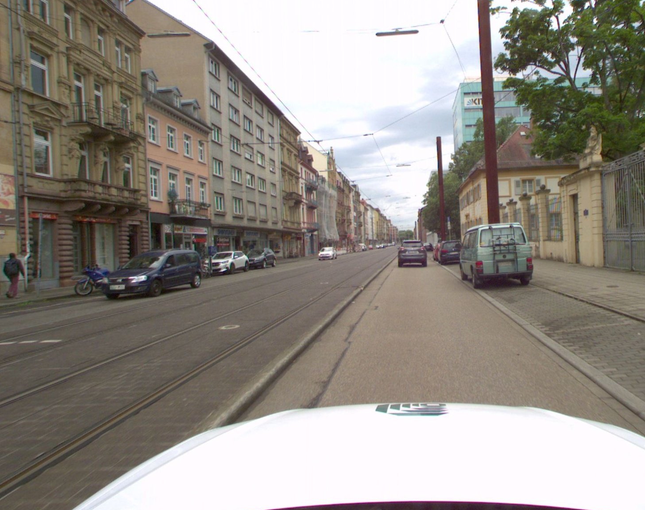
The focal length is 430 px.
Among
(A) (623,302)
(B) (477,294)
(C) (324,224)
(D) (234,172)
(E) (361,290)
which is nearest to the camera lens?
(A) (623,302)

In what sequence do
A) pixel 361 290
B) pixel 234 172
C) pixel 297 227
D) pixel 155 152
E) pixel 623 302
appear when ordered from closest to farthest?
pixel 623 302 < pixel 361 290 < pixel 155 152 < pixel 234 172 < pixel 297 227

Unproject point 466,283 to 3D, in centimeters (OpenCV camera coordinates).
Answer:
(529, 102, 1490)

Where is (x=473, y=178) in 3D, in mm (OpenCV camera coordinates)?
(15340, -7578, 40879)

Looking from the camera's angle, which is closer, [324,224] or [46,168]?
[46,168]

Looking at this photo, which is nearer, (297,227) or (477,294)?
(477,294)

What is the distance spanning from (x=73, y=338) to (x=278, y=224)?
47981 millimetres

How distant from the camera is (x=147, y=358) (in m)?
6.14

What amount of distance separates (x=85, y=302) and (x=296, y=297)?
852 cm

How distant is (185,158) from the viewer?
34408 mm

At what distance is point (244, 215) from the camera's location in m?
44.8

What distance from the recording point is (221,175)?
40.5 meters

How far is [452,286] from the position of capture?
14.3m

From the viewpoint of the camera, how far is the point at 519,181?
119 ft

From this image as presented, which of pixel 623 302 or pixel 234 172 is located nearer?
pixel 623 302

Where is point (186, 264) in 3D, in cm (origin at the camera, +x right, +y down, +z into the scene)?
(-525, 37, 1890)

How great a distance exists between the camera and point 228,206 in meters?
41.5

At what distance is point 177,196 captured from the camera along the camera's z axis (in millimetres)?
32143

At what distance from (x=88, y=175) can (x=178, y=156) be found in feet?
30.4

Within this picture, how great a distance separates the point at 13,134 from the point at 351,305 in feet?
58.4

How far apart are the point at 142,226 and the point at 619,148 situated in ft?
92.4

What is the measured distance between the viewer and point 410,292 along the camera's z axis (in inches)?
514

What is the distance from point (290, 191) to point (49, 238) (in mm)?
41924
